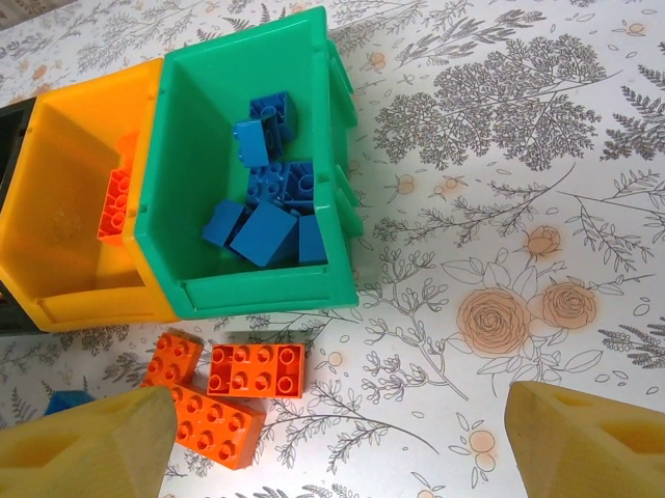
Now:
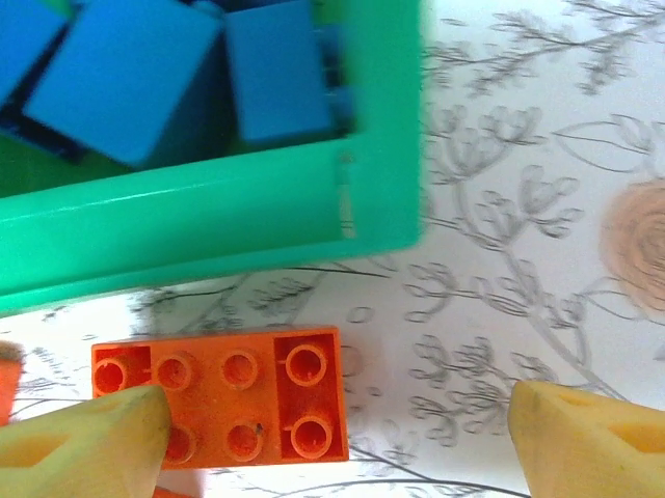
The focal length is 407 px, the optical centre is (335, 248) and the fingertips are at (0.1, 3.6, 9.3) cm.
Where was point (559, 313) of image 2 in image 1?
[433, 347]
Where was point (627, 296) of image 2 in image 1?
[465, 342]
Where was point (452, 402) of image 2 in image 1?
[379, 383]
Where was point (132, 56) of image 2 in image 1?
[267, 228]
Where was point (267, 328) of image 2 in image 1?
[298, 341]
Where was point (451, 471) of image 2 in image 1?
[375, 416]
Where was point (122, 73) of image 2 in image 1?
[262, 233]
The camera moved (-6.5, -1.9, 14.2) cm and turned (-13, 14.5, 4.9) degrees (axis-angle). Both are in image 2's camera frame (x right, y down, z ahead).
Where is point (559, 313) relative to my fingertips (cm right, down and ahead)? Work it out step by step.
Same point in image 1: (433, 347)
Lens distortion: small
Corrected for the turn = (433, 347) rotated by (13, -14.5, -4.9) degrees = (330, 247)
Shift in x = 330 − 559 = -229 px
Pixels from centre = 330 − 335 = -5 px
Depth = (focal length × move right − pixels from centre × move ahead) ÷ shift = (407 × (-6.5) − (-5) × 14.2) ÷ (-229) = (-2645.5 − (-71)) ÷ (-229) = -2574.5 ÷ (-229) = 11.2 cm
Right of the camera = (x − centre x) × depth ÷ focal length = (559 − 335) × 11.2 ÷ 407 = 6.2 cm
Down from the camera = (y − centre y) × depth ÷ focal length = (313 − 248) × 11.2 ÷ 407 = 1.8 cm
From the fingertips = (right, down, depth) − fingertips = (6.2, 1.8, 11.2) − (0.1, 3.6, 9.3) = (6.1, -1.8, 1.9) cm
Between the fingers? no
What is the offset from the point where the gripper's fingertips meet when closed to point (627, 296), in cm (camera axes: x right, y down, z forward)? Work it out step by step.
Same point in image 1: (465, 342)
Lens distortion: small
Corrected for the turn = (465, 342) rotated by (13, -14.5, -4.9) degrees = (359, 239)
Shift in x = 359 − 627 = -268 px
Pixels from centre = 359 − 335 = 24 px
Depth = (focal length × move right − pixels from centre × move ahead) ÷ shift = (407 × (-6.5) − 24 × 14.2) ÷ (-268) = (-2645.5 − 340.8) ÷ (-268) = -2986.3 ÷ (-268) = 11.1 cm
Right of the camera = (x − centre x) × depth ÷ focal length = (627 − 335) × 11.1 ÷ 407 = 8.0 cm
Down from the camera = (y − centre y) × depth ÷ focal length = (296 − 248) × 11.1 ÷ 407 = 1.3 cm
From the fingertips = (right, down, depth) − fingertips = (8.0, 1.3, 11.1) − (0.1, 3.6, 9.3) = (7.9, -2.3, 1.8) cm
Between the fingers? no
